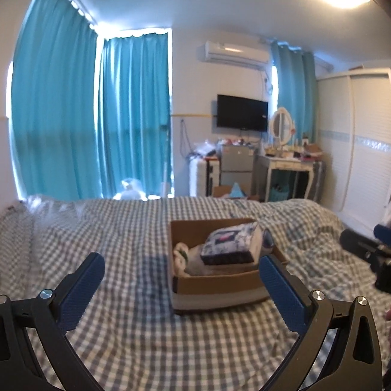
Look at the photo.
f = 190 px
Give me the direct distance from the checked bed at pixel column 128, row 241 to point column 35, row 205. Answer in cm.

57.2 cm

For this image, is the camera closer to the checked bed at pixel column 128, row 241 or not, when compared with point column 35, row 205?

yep

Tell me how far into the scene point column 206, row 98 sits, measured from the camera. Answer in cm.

211.1 cm

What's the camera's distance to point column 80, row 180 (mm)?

1584 mm

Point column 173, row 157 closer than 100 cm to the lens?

nope

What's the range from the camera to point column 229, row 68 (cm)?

199.2 cm

